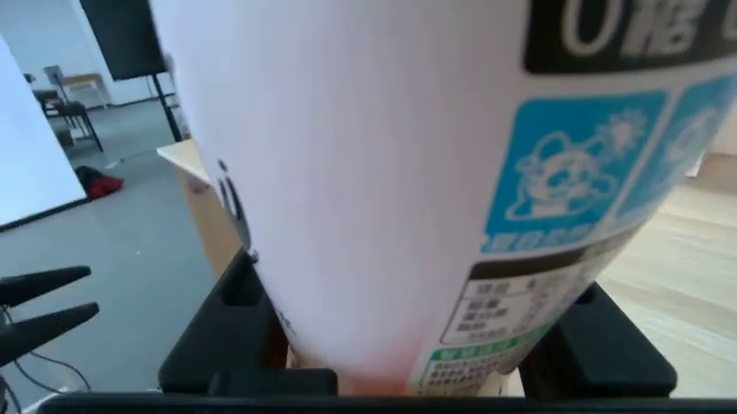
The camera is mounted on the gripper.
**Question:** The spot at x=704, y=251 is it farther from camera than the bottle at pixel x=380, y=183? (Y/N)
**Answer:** Y.

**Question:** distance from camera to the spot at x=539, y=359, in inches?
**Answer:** 3.2 in.

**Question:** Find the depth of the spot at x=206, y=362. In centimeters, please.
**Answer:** 6.7 cm.

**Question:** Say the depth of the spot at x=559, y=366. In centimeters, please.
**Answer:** 7.4 cm.

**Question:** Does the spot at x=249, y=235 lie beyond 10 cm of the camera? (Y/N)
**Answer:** N.

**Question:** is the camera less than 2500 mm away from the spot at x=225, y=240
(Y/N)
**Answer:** Y.

